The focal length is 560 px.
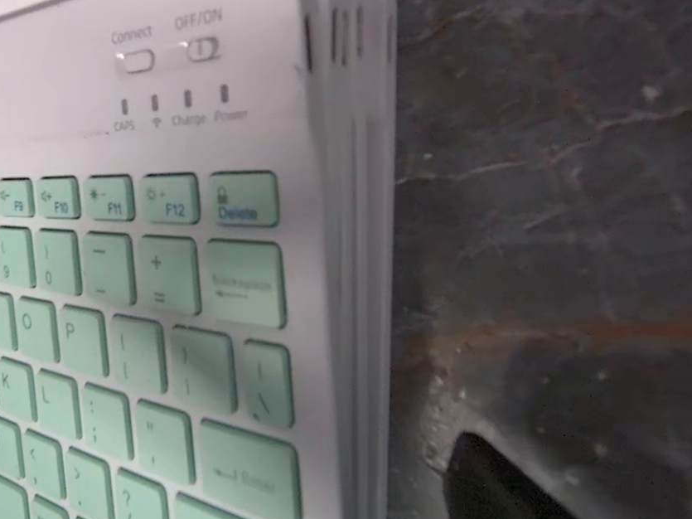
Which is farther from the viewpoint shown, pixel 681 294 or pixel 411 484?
pixel 411 484

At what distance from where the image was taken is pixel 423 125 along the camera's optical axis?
119 millimetres

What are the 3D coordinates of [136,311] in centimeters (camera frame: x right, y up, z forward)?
(-4.3, -1.0, 11.0)

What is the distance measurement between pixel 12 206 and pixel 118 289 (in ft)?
0.125

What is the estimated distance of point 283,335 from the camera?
0.101 m

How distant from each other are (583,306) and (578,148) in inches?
1.03

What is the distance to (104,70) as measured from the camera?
100 mm

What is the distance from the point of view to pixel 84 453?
0.126 meters

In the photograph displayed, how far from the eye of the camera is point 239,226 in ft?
0.323

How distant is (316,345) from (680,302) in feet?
0.194

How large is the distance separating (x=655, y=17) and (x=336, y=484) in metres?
0.089

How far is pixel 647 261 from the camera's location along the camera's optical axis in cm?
11.3

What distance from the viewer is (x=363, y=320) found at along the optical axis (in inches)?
4.53

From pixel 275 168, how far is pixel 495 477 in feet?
0.176

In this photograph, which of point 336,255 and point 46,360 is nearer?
point 336,255

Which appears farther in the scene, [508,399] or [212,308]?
[508,399]

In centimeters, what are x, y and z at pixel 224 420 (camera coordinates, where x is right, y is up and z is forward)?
(-2.3, -2.8, 10.7)

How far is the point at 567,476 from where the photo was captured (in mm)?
126

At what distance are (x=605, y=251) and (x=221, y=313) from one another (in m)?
0.067

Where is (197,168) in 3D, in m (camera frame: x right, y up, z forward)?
(-0.027, 0.015, 0.098)

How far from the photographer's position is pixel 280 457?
106 millimetres
